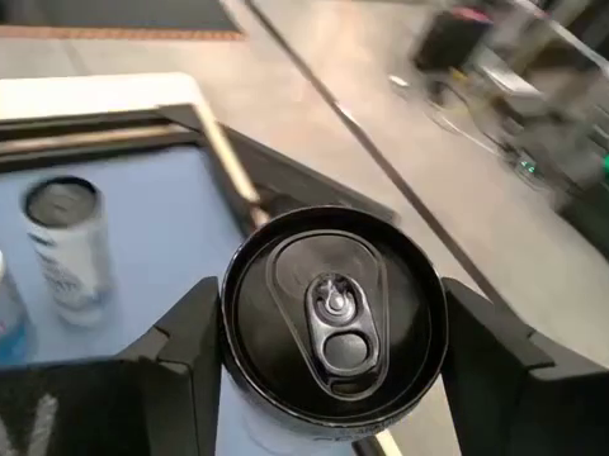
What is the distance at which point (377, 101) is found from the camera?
2.547m

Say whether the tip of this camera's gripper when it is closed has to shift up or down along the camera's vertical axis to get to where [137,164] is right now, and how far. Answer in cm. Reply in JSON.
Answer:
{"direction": "up", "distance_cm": 10.6}

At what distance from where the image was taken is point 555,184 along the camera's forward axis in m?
2.515

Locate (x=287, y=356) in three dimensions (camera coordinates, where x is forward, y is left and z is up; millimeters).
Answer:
(95, 4, -30)

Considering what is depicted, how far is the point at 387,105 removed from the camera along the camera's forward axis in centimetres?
254.3

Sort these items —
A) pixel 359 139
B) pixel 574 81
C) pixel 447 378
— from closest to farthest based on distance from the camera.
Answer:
pixel 447 378 < pixel 359 139 < pixel 574 81

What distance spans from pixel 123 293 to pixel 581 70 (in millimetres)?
3359

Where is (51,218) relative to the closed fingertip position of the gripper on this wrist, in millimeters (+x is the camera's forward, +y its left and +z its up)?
(184, 193, 26)

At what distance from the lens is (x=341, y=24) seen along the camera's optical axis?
124.13 inches

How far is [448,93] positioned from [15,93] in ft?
9.175

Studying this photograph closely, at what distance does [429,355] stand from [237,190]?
1.568 feet

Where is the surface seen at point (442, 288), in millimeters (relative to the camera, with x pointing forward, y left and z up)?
(97, -32, -14)

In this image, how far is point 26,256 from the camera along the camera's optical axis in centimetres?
42.6

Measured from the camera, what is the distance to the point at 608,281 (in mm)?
2026

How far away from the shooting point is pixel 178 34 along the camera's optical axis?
2370 millimetres

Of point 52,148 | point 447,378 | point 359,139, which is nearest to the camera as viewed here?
point 447,378

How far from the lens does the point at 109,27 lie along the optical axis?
219.0 centimetres

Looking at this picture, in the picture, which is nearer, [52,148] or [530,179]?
[52,148]

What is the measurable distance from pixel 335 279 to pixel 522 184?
2650mm

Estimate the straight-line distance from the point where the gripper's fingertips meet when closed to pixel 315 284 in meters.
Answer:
0.011

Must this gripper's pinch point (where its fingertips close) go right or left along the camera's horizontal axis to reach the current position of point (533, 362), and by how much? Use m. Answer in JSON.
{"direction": "right", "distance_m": 0.028}

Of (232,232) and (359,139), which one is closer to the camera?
(232,232)

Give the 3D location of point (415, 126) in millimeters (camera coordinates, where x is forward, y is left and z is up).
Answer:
(2498, -671, 619)

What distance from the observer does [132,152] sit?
1.826ft

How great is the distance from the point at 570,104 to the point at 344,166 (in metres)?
1.887

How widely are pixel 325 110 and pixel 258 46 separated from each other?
0.687 m

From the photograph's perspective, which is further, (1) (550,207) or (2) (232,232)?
(1) (550,207)
